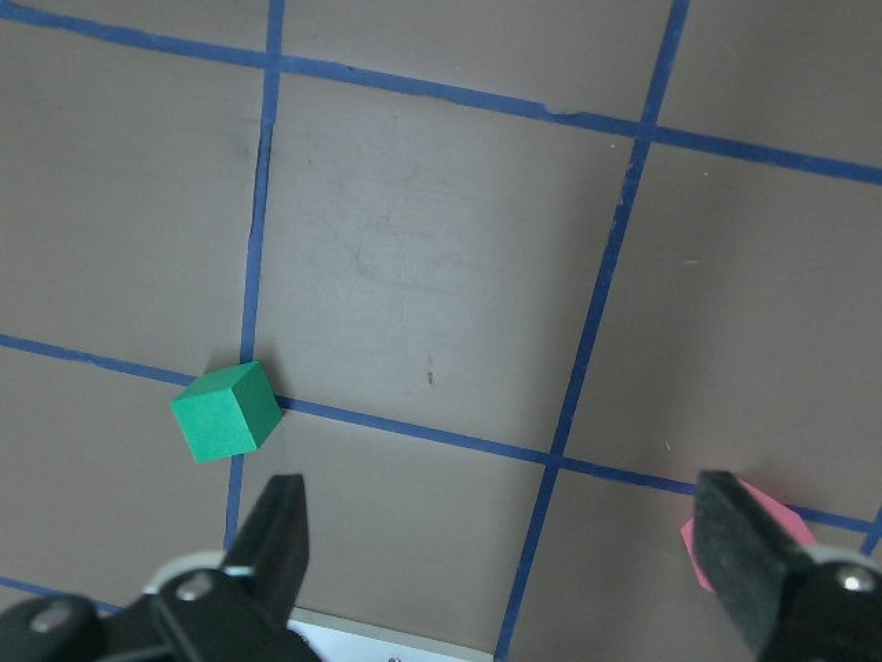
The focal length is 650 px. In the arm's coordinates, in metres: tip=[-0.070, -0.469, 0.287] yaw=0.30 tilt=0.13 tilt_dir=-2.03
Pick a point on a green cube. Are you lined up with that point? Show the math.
Green cube: at (228, 413)
Where the gripper would land: (516, 259)
Offset right in the image ≈ -0.194 m
Offset up in the image ≈ -0.096 m
Image right, in the arm's axes = (cos(yaw), sin(yaw)) = (cos(0.30), sin(0.30)) = (0.955, 0.296)
Image up, in the arm's axes = (-sin(yaw), cos(yaw)) = (-0.296, 0.955)
Move = offset right × image right + offset up × image up = -0.194 × (0.955, 0.296) + (-0.096) × (-0.296, 0.955) = (-0.157, -0.149) m
New position = tip + move = (-0.070, -0.469) + (-0.157, -0.149) = (-0.227, -0.618) m
Length of the move = √((-0.157)² + (-0.149)²) = 0.216 m
Lined up (within 0.02 m)? 0.216 ≥ 0.02, so no
